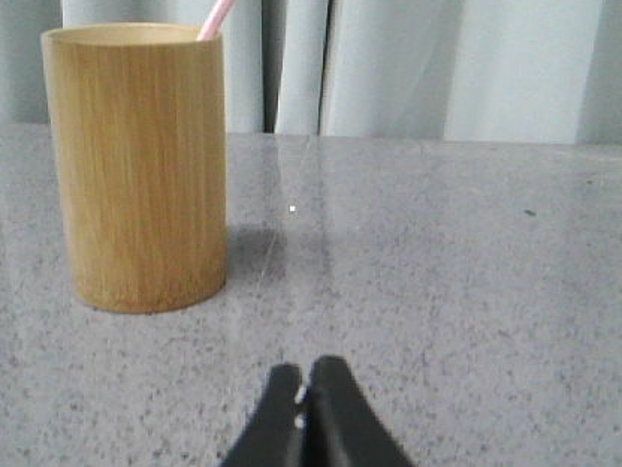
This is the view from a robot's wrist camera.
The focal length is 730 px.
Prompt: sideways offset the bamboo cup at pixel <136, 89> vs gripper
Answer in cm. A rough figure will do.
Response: 8 cm left

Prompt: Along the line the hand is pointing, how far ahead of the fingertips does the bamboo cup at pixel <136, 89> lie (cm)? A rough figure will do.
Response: Approx. 22 cm

